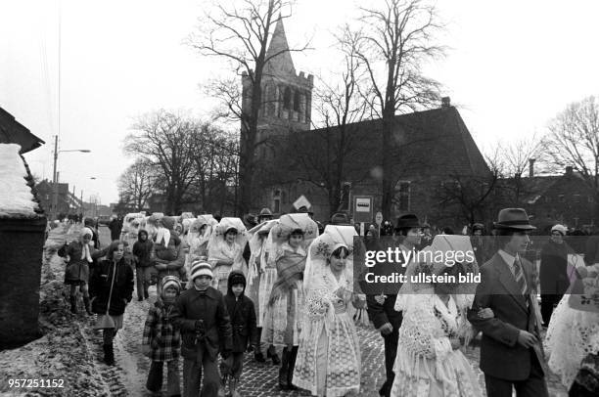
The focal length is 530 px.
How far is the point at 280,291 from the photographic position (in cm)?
716

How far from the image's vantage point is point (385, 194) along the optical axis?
26266 millimetres

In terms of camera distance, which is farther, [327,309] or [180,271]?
[180,271]

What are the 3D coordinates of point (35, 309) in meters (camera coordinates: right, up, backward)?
(-3.59, -1.51, -7.18)

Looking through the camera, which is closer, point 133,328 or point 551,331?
point 551,331

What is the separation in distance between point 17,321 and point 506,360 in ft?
20.0

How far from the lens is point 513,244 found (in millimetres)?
4309

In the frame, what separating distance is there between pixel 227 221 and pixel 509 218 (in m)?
5.72

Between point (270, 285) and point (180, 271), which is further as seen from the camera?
point (180, 271)

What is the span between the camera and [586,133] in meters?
50.5

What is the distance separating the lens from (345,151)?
27984 mm

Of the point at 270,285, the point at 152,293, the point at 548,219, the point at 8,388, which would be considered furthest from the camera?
the point at 548,219

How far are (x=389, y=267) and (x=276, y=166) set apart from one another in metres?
28.5

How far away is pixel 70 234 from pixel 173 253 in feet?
109

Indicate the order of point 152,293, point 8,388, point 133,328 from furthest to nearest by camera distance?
1. point 152,293
2. point 133,328
3. point 8,388

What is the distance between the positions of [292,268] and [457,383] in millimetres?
3183

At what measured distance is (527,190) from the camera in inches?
1448

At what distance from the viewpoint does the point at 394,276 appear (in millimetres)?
5699

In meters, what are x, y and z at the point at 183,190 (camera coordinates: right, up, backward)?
(-12.30, 0.88, -55.88)

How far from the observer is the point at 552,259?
10.4m

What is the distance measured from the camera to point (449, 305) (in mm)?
4422

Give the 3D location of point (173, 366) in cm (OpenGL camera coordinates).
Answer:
(-149, -198, -622)

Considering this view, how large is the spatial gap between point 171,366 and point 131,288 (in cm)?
204
